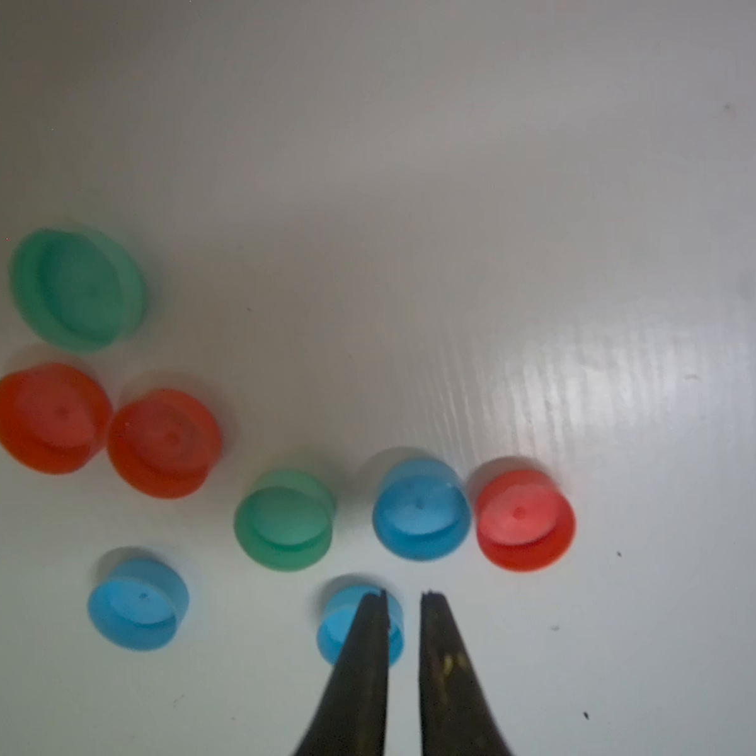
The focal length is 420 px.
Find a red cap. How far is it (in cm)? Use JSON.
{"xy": [50, 407], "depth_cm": 10.8}
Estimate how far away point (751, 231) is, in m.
0.095
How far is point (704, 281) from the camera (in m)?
0.099
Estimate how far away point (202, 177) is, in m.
0.094
